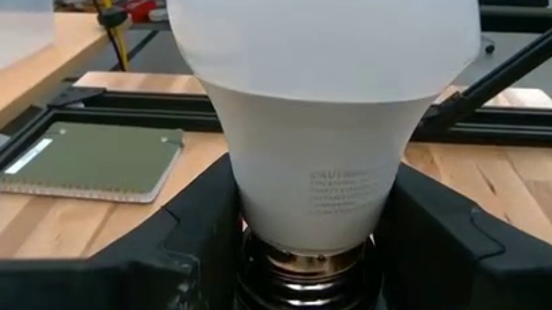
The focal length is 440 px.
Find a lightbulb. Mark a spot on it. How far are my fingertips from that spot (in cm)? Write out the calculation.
Where the fingertips would meet: at (313, 175), depth ~ 11.0 cm
Lightbulb: at (321, 27), depth ~ 6.0 cm
Ahead = object depth - fingertip depth = 6.0 - 11.0 = -5.0 cm
Right of the fingertips ~ -0.3 cm
Down from the fingertips ~ -2.9 cm
Distance = sqrt(ahead**2 + right**2 + down**2) = sqrt((-5.0)**2 + (-0.3)**2 + (-2.9)**2) = 5.8 cm
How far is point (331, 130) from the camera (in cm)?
6.6
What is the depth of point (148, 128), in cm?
55.3
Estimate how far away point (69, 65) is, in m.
0.758
